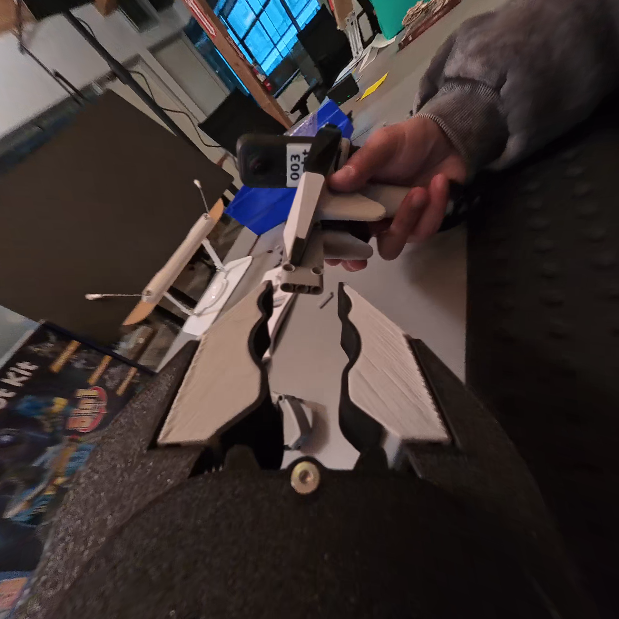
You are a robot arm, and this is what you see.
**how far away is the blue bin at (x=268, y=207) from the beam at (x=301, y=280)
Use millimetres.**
Roughly 517 millimeters in a straight line.

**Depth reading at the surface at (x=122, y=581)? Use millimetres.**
Its depth is about 39 millimeters.

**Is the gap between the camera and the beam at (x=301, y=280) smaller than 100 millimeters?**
Nope.

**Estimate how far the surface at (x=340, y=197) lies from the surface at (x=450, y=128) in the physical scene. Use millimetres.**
My estimate is 120 millimeters.

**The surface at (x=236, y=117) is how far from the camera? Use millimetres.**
It's roughly 1593 millimeters from the lens.

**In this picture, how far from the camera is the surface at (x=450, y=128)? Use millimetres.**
I'd estimate 208 millimeters.

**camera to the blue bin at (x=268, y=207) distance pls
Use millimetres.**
About 599 millimeters.

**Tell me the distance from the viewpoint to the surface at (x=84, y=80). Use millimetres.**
Its depth is about 3351 millimeters.

